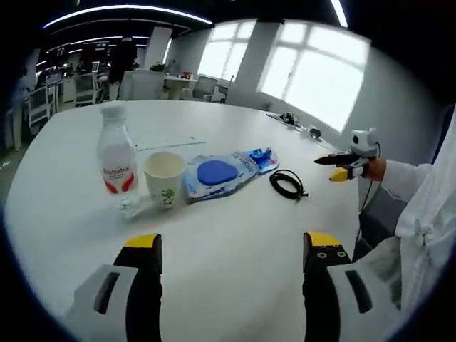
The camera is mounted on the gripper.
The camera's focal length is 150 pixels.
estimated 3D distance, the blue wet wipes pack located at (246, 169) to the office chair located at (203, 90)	285 centimeters
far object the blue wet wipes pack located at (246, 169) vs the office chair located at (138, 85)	the office chair
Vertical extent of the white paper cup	8 centimeters
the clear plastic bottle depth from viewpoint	13 centimeters
